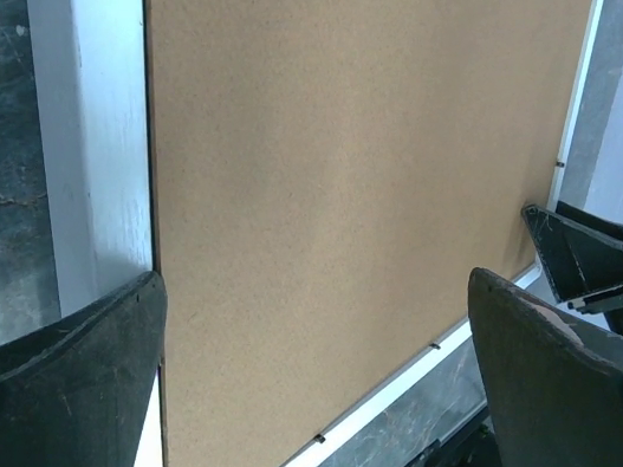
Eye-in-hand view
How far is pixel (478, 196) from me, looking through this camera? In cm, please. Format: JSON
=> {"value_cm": 34.3}
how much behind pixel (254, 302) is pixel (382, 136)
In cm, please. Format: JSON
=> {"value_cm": 3.4}
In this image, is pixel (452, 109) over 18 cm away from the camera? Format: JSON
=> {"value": true}
